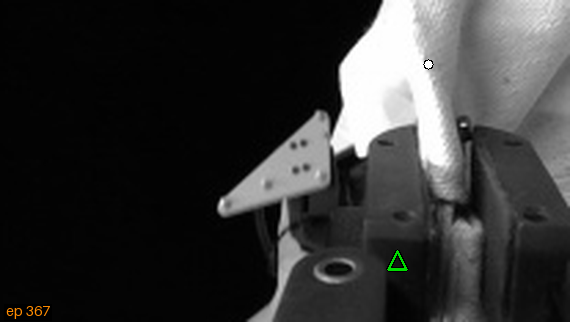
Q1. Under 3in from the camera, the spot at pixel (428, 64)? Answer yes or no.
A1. no

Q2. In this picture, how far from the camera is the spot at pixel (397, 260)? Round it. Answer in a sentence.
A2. The spot at pixel (397, 260) sits about 3in away.

